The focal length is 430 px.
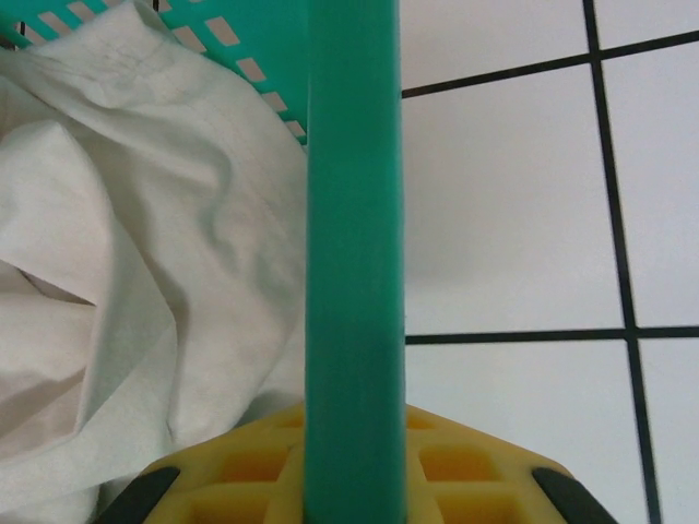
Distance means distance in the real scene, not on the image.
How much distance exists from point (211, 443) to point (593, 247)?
0.455ft

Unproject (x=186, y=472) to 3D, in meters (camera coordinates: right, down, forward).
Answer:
(-0.023, 0.030, 0.062)

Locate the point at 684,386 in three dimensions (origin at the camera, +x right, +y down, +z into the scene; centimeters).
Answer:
(10.8, 3.9, 13.7)

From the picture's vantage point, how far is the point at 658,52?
0.150m

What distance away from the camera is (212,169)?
15.6cm

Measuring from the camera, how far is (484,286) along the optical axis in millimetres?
160

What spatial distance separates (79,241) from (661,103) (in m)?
0.205

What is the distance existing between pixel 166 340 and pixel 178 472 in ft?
0.331

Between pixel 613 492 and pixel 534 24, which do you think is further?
pixel 534 24

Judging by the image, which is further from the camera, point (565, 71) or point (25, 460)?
point (565, 71)

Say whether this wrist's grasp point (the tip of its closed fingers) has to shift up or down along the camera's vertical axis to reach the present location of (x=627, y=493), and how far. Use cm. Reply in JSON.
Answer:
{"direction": "down", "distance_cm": 4.0}

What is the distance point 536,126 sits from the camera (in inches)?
6.30

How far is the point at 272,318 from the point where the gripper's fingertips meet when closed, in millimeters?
77

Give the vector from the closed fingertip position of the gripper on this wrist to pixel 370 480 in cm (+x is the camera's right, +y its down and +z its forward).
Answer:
(0.1, -0.8, -4.2)

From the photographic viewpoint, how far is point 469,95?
0.169 meters

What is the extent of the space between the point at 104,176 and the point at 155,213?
0.88 inches

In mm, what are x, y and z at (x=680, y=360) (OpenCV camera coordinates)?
(108, 31, 138)

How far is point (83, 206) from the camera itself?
0.471 feet

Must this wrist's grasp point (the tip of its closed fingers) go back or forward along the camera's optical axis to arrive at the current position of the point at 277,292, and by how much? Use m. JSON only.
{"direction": "forward", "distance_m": 0.071}

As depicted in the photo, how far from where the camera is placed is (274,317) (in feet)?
0.538

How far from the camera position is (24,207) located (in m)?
0.142

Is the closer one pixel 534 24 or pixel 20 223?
pixel 20 223

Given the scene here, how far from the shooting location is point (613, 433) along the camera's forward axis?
141mm

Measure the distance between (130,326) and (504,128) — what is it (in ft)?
0.501

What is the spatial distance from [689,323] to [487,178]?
0.081m
